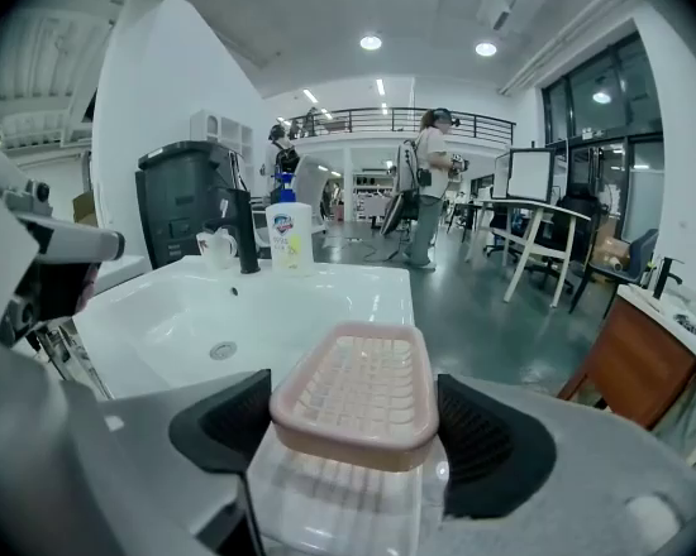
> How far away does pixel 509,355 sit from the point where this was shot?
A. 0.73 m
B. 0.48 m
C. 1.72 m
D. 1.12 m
A. 0.73 m
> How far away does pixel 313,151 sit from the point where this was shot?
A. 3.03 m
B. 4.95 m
B. 4.95 m
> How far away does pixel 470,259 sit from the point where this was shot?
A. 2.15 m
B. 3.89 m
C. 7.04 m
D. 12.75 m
A. 2.15 m
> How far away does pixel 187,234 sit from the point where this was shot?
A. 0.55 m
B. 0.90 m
B. 0.90 m
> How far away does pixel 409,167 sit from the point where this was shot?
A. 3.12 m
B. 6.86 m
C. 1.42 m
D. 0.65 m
C. 1.42 m
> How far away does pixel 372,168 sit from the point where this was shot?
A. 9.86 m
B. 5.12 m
B. 5.12 m
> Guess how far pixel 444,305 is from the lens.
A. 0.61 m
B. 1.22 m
B. 1.22 m
